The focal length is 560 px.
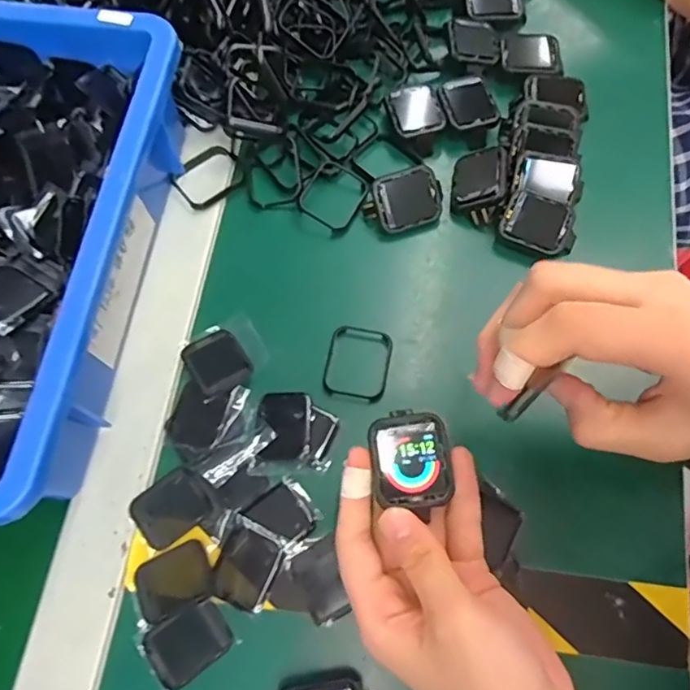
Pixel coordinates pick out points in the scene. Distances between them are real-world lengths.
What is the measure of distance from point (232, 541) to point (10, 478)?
11.2cm

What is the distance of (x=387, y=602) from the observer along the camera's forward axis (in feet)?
0.778

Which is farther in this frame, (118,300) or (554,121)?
(554,121)

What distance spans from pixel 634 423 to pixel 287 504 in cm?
18.2

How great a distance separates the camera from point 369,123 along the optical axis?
405 mm

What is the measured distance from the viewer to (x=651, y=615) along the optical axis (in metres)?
0.288

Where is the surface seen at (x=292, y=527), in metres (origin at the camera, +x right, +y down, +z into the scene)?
(-0.029, 0.099, 0.304)

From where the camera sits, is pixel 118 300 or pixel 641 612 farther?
pixel 118 300

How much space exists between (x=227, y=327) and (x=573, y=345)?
0.218m

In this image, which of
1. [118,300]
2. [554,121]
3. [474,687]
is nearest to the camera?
[474,687]

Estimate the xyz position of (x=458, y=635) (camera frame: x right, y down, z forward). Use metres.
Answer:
(0.044, 0.112, 0.211)

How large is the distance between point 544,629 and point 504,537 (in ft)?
0.163

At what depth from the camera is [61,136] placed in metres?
0.345

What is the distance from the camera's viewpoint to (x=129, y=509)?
12.32 inches

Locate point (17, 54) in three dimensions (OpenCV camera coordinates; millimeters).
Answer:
(-202, -179, 365)

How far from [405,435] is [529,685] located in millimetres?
112

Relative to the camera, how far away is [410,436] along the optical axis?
0.863 ft

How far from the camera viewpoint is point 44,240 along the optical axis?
12.71 inches

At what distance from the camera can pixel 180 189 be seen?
383mm

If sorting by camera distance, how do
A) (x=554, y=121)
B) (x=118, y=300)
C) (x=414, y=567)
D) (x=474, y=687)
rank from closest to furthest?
1. (x=474, y=687)
2. (x=414, y=567)
3. (x=118, y=300)
4. (x=554, y=121)

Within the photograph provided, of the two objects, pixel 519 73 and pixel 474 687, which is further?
pixel 519 73

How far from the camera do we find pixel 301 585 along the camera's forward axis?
29.9 cm

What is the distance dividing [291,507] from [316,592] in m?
0.047
